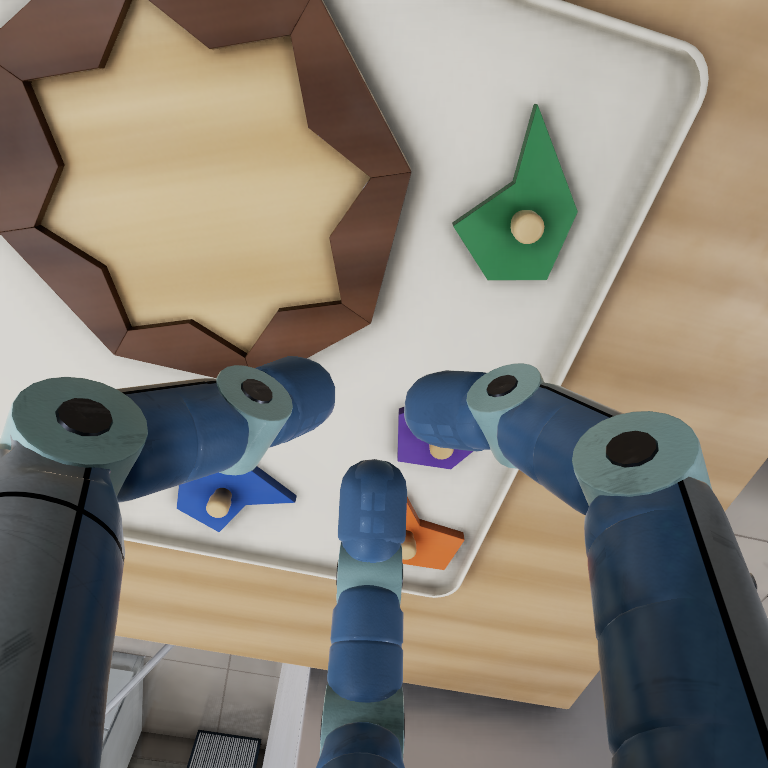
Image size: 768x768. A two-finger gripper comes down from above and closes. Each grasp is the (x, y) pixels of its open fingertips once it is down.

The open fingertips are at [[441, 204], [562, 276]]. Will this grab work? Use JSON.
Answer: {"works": true}

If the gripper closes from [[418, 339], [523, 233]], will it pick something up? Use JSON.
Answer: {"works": false, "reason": "slips"}

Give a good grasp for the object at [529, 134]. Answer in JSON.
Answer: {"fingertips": [[467, 282], [580, 156]]}

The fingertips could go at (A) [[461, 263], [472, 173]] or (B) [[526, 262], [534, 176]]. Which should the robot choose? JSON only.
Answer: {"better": "B", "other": "misses"}

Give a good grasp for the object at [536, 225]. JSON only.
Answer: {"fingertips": [[493, 245], [555, 196]]}

